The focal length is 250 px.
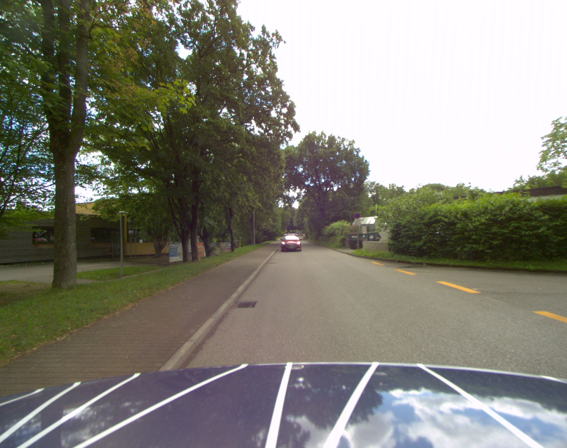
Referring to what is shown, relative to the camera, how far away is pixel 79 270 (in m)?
18.2

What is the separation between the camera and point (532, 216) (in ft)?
30.5

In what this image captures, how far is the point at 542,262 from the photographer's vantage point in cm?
930

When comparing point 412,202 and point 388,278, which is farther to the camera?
point 412,202

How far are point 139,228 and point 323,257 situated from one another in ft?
61.6

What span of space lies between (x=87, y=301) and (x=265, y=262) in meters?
9.26

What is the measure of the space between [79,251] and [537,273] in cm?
3009

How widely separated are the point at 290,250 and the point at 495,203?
1719 cm

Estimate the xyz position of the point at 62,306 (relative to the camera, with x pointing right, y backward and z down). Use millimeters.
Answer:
(-4575, -5334, 1715)

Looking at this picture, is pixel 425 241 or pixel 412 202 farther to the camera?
pixel 412 202

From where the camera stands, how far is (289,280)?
363 inches

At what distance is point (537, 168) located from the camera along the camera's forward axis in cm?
1581

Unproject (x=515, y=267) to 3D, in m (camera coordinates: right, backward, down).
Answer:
(8.90, -9.38, 1.67)

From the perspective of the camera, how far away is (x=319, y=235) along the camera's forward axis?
43.9 meters

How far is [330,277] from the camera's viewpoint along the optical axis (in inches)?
370

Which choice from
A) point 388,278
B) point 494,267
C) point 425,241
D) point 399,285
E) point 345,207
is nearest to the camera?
point 399,285

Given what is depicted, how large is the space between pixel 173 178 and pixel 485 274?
14052mm

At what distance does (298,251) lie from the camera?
79.8 ft

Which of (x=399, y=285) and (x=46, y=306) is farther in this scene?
(x=399, y=285)

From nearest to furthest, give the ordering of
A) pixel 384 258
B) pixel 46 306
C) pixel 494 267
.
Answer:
pixel 46 306, pixel 494 267, pixel 384 258

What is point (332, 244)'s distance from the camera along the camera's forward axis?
91.6 feet

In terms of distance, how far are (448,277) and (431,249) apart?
3779 millimetres

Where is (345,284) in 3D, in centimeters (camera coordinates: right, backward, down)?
(205, -818, 197)
